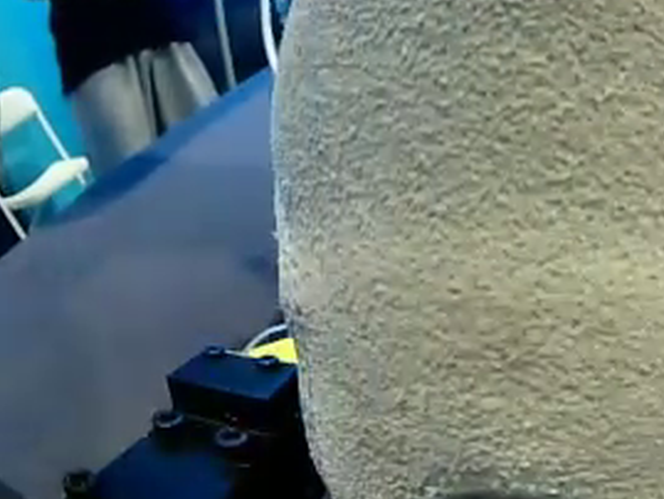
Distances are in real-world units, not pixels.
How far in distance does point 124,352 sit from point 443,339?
0.188 metres

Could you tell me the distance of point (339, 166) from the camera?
2.49 inches

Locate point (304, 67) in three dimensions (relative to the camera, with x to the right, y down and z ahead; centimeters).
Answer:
(-0.4, -2.3, 6.5)

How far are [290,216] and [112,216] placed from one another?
12.65 inches

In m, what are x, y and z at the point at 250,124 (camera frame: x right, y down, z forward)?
(-0.080, -0.110, 0.477)

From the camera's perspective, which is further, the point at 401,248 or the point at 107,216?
the point at 107,216

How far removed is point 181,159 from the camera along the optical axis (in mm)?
432

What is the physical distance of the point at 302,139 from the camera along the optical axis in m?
0.067

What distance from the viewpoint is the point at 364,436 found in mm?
66

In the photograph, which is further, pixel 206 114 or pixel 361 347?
pixel 206 114

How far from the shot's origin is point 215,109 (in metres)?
0.570

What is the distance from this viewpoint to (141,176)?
0.414m

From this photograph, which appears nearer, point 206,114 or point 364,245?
point 364,245

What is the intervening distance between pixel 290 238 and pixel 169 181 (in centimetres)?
34.0

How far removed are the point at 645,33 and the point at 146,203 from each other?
0.355 meters

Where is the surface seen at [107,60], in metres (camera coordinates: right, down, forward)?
(-0.549, -0.374, 1.069)

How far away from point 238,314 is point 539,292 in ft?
0.578

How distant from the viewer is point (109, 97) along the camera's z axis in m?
1.098

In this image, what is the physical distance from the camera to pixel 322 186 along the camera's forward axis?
2.59 inches

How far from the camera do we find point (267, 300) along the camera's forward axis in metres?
0.220

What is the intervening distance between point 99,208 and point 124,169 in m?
0.087

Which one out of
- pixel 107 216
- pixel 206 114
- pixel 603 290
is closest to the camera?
pixel 603 290

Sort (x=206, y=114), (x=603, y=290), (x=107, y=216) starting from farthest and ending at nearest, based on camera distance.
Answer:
(x=206, y=114) → (x=107, y=216) → (x=603, y=290)
